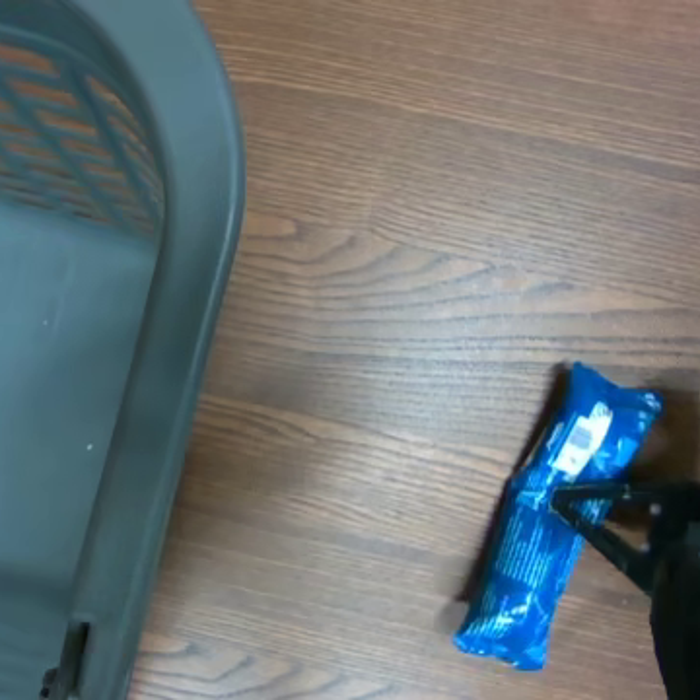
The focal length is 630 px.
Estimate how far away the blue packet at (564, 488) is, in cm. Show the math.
Real span ≈ 18.7 cm
Edge pixels: (488, 656), (612, 385)
Span in the image = √((612 − 488)² + (656 − 385)²) = 298 px
Depth = focal length × real span / span in the image = 630 × 18.7 / 298 = 39.5 cm
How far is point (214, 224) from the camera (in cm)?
13.3
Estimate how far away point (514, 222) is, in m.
0.416
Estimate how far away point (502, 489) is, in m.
0.414
